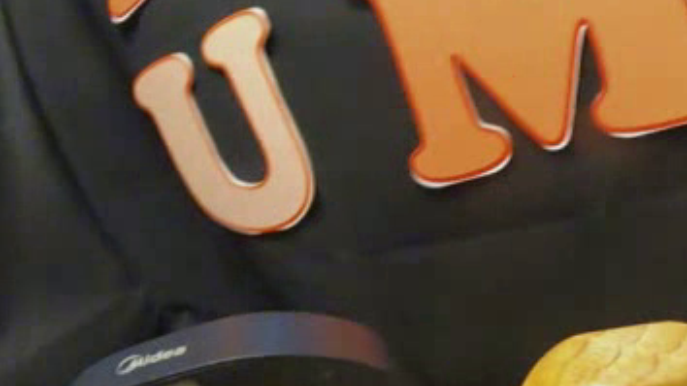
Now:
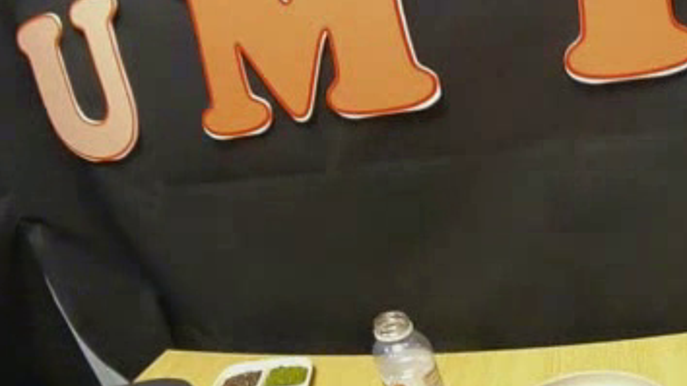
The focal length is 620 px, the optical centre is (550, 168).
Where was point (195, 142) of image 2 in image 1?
[398, 195]
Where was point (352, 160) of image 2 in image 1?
[625, 194]
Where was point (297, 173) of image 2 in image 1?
[545, 220]
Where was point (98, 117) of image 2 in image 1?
[254, 177]
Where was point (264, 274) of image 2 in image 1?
[513, 345]
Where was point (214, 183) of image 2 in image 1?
[425, 245]
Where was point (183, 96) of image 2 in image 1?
[378, 134]
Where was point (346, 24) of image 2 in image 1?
[611, 11]
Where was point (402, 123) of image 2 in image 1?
out of view
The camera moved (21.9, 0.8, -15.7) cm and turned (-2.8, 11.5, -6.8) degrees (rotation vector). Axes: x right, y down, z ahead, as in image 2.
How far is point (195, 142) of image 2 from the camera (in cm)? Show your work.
In image 1: (398, 195)
Lens distortion: too large to triangulate
Estimated depth ≈ 79.1 cm
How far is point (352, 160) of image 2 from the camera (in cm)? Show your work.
In image 1: (625, 194)
Lens distortion: too large to triangulate
Estimated depth ≈ 77.6 cm
